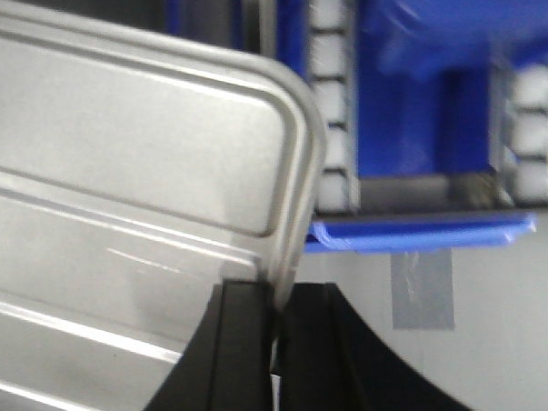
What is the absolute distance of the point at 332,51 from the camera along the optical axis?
0.317 meters

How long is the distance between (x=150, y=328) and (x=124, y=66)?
7.3 cm

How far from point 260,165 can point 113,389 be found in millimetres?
84

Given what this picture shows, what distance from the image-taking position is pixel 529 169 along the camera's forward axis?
31.3 centimetres

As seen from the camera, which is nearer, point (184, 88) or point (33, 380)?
point (184, 88)

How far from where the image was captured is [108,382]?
0.138 meters

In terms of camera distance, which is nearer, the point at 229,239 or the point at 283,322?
the point at 283,322

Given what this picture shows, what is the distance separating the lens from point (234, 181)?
0.114 metres

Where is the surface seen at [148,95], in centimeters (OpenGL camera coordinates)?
(-3.1, 2.7, -11.0)

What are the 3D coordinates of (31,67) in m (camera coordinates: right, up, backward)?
(-0.061, 0.035, -0.113)

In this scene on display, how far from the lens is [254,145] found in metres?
0.113

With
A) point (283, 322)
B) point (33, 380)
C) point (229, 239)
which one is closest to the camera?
point (283, 322)

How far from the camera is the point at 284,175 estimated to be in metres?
0.117

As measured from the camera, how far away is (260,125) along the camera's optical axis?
0.368 ft

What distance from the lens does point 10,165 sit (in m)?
0.118

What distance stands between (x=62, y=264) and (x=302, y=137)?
7.8cm

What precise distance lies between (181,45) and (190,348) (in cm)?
7.5

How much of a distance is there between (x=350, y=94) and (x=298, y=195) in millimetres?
228

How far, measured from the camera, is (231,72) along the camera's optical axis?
11.4cm

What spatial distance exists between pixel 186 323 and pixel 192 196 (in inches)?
1.55

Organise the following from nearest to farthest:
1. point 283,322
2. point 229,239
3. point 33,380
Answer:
point 283,322, point 229,239, point 33,380

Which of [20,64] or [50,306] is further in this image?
[50,306]

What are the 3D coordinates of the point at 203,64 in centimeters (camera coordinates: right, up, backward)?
(-1.8, 3.6, -11.4)
